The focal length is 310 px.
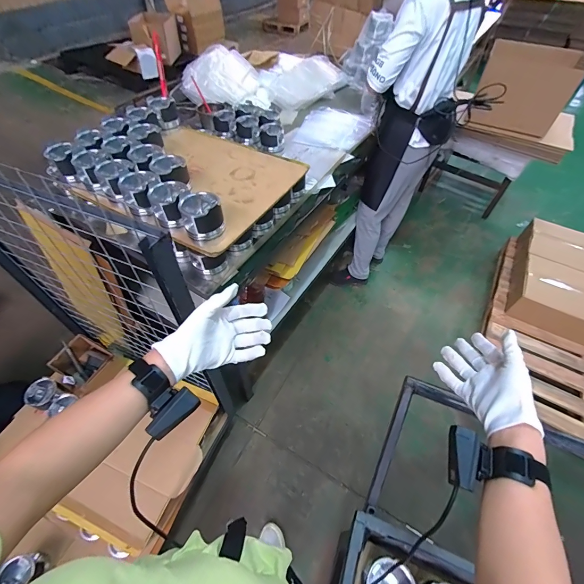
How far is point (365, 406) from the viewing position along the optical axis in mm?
1451

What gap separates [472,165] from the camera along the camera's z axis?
7.811 feet

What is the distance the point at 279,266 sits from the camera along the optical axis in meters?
1.18

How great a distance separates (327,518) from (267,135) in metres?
1.51

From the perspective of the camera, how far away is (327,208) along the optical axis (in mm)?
1395

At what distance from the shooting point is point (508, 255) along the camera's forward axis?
1.88 m

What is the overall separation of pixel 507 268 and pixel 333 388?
49.58 inches

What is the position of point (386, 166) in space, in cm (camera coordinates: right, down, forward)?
(43.2, -57.0, 140.7)

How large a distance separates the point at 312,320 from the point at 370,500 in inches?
42.65

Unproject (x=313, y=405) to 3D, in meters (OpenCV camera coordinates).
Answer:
(0.099, 0.538, 1.464)

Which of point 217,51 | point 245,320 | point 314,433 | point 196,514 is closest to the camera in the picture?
point 245,320

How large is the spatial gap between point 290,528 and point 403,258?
5.318 ft

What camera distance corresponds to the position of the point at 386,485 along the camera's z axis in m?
1.22

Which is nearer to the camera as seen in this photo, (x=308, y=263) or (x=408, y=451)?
(x=408, y=451)

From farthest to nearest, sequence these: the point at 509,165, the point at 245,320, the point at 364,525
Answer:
the point at 509,165 > the point at 364,525 > the point at 245,320

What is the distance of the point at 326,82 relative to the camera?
1.57m

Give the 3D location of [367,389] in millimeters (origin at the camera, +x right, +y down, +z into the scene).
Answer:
(367, 470, 1498)

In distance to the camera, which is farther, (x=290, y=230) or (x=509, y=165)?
(x=509, y=165)

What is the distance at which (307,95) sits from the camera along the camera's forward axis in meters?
1.51

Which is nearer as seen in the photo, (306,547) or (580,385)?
(306,547)

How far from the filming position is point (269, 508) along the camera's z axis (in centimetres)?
119.2

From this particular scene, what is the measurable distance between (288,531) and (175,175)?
1.27m

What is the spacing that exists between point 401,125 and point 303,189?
0.56m
